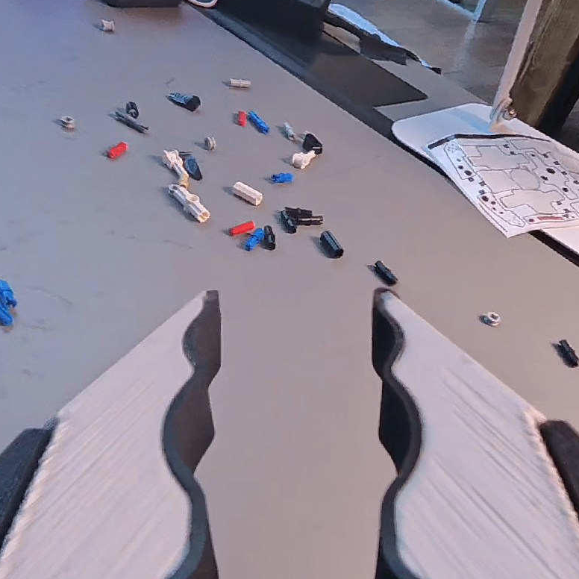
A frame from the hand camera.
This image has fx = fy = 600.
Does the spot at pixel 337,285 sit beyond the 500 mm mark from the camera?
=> no
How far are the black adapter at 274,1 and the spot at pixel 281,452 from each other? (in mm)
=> The distance is about 502 mm.
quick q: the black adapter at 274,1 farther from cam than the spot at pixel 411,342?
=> yes
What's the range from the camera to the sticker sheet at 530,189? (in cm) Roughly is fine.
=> Close to 45 cm.
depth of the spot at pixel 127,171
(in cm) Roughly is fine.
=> About 35 cm from the camera.
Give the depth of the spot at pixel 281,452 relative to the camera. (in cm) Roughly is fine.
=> Depth: 22 cm.
